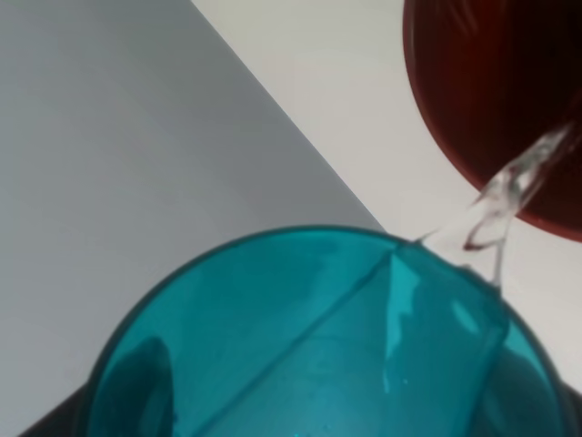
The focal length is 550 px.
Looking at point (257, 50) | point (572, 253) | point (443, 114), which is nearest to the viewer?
point (443, 114)

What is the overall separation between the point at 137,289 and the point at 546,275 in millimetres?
304

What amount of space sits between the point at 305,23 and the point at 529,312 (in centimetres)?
19.8

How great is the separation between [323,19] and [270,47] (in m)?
0.067

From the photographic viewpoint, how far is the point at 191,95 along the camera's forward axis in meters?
0.474

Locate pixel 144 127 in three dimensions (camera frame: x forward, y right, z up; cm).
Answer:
(46.0, -12.1, 7.3)

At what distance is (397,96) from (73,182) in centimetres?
27.6

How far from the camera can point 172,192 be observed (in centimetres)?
46.0

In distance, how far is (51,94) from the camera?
443 millimetres

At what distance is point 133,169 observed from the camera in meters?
0.453

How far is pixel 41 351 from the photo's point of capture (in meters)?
0.415

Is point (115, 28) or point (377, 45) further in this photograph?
point (115, 28)

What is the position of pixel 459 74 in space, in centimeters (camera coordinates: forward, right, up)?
(15.2, 4.6, 3.9)

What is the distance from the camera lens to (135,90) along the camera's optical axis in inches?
18.24

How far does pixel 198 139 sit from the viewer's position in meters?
0.471

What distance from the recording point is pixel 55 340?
41.9cm

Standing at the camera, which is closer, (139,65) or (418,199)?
(418,199)
